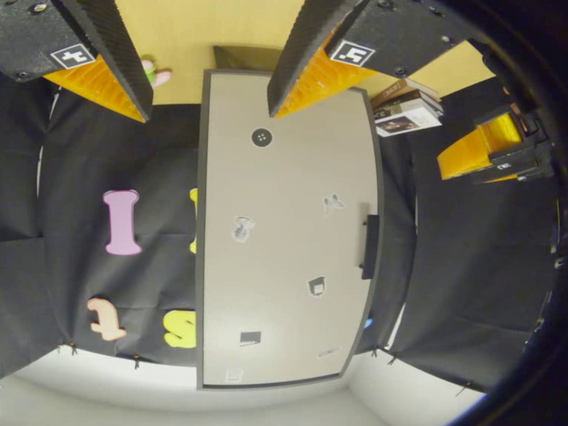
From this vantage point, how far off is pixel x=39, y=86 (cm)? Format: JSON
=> {"estimate_cm": 61.1}
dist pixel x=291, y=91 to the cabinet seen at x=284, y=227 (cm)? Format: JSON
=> {"estimate_cm": 40.2}
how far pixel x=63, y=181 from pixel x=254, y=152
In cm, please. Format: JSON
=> {"estimate_cm": 116.2}
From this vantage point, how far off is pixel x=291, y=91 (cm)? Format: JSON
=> {"estimate_cm": 12.1}
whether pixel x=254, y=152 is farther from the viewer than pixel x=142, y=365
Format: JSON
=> {"estimate": false}
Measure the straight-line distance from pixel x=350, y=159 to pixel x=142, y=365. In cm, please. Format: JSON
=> {"estimate_cm": 168.1}
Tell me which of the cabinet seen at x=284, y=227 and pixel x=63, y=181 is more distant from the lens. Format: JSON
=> {"estimate": "pixel x=63, y=181"}
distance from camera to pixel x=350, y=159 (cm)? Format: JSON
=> {"estimate_cm": 52.8}
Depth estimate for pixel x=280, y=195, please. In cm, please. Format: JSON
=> {"estimate_cm": 50.6}
